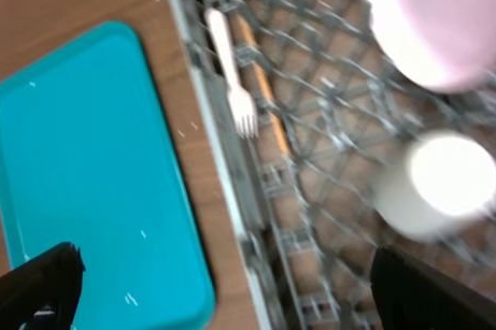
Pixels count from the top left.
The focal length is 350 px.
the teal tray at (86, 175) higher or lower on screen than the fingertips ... Higher.
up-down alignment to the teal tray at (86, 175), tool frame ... 18.1 cm down.
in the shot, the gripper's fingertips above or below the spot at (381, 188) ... Below.
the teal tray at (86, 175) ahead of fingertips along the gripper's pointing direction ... 34.3 cm.
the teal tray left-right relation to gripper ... Left.
